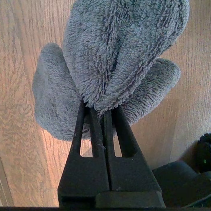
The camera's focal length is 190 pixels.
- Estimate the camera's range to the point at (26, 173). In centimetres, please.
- ~53.2 cm
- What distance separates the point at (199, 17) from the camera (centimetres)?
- ~43.6 cm
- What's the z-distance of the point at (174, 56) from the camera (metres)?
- ~0.459 m
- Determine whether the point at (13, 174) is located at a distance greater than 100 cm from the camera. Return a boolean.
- false
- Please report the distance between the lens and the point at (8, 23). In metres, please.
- ~0.387 m
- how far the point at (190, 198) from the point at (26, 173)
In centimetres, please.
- ~41.9 cm
